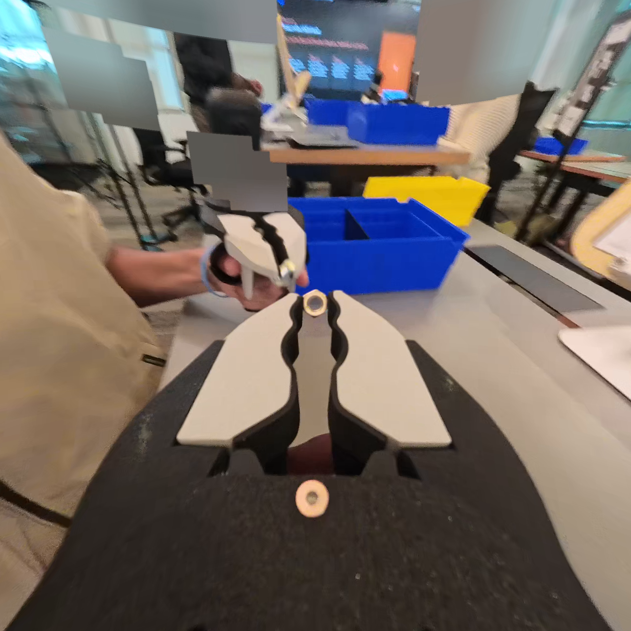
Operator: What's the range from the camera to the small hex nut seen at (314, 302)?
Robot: 0.14 m
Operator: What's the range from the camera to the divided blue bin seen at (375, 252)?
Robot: 0.40 m
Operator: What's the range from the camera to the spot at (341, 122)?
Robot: 1.44 m
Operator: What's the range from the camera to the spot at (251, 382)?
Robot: 0.08 m
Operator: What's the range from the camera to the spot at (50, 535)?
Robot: 0.21 m
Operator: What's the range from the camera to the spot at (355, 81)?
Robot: 3.21 m
